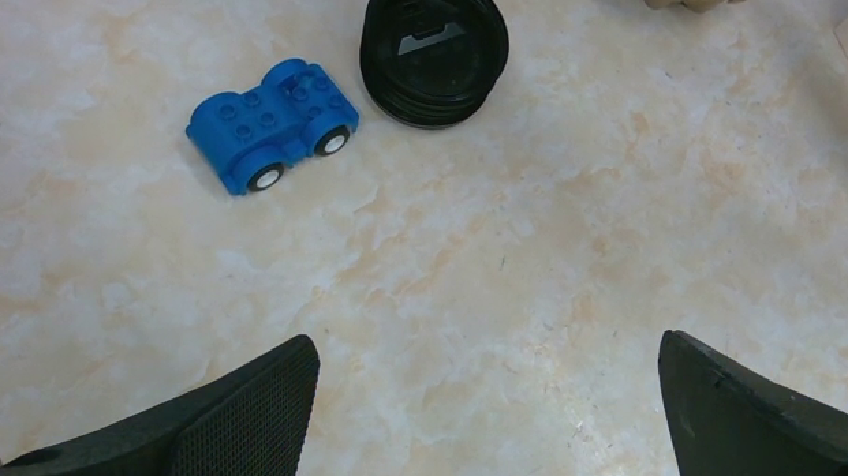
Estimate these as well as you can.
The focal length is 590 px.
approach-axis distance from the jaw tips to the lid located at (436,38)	280mm
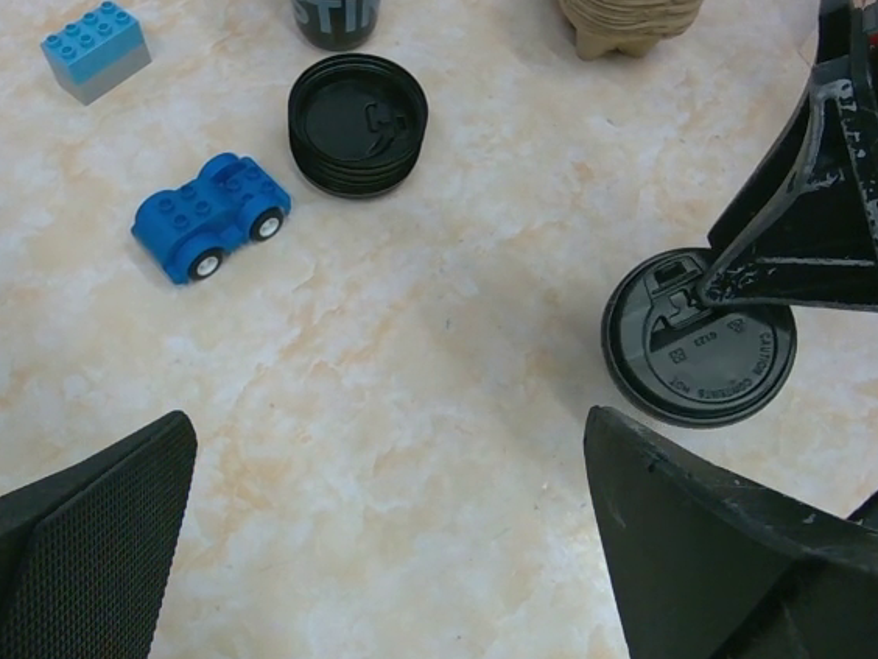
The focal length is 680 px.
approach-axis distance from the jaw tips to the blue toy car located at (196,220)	241mm
